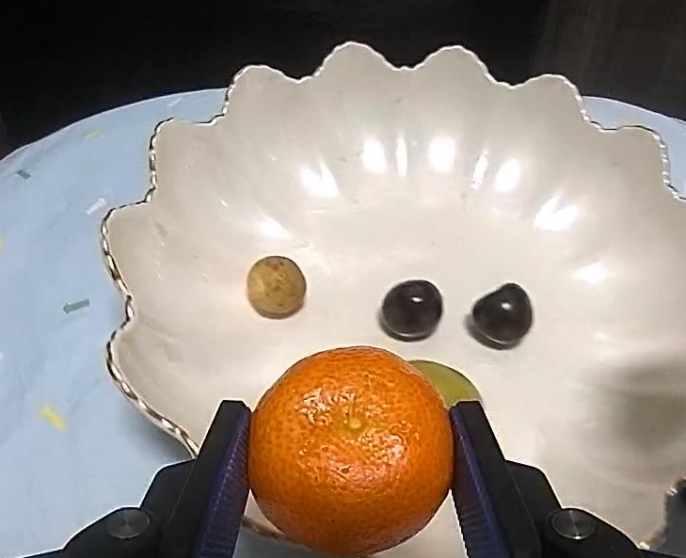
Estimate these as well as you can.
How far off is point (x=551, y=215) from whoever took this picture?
About 31.2 cm from the camera.
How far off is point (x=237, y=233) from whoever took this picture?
About 27.9 cm from the camera.
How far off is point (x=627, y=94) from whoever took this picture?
About 58.1 cm from the camera.
